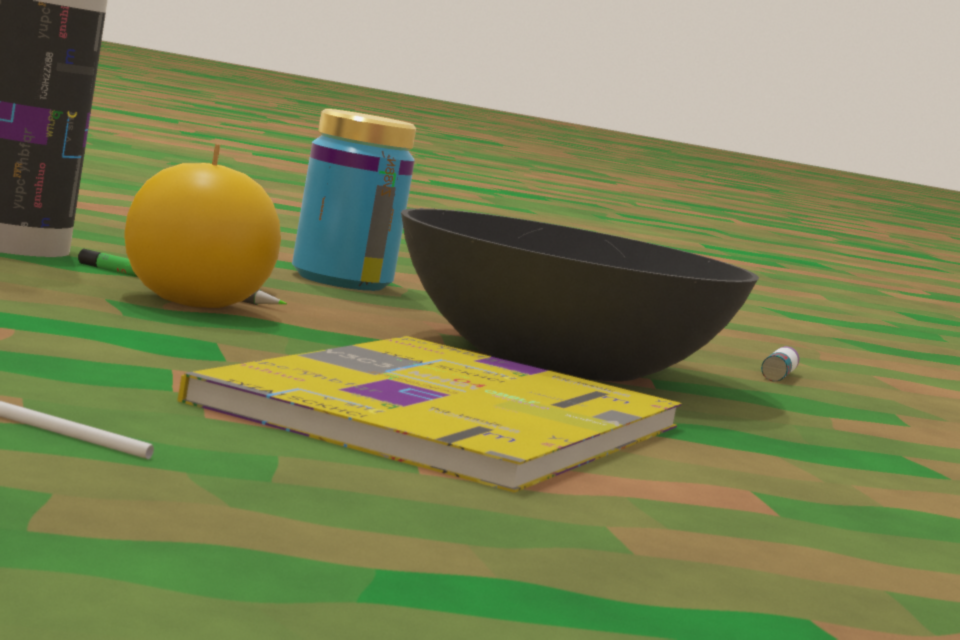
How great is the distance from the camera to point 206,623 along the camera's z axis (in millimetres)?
446

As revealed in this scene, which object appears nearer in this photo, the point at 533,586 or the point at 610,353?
the point at 533,586

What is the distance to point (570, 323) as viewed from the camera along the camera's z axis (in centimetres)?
86.5

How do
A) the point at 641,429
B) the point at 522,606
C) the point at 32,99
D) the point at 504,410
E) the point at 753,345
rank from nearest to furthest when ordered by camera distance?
the point at 522,606 → the point at 504,410 → the point at 641,429 → the point at 32,99 → the point at 753,345

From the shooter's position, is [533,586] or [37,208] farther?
[37,208]

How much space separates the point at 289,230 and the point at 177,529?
80.8 centimetres

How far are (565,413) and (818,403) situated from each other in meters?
0.260

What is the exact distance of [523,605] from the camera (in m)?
0.508

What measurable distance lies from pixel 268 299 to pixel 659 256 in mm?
213

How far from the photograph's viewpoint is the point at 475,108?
17.103 feet

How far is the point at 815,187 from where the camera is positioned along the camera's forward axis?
393.7 cm

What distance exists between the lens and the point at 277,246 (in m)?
0.904

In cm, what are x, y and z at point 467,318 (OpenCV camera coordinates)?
(-0.6, -0.1, 89.4)

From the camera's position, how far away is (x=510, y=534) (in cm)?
58.2

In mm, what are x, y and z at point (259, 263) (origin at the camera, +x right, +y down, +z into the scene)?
(-104, -27, 890)

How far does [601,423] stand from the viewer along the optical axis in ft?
2.417

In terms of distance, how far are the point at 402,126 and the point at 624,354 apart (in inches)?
9.81
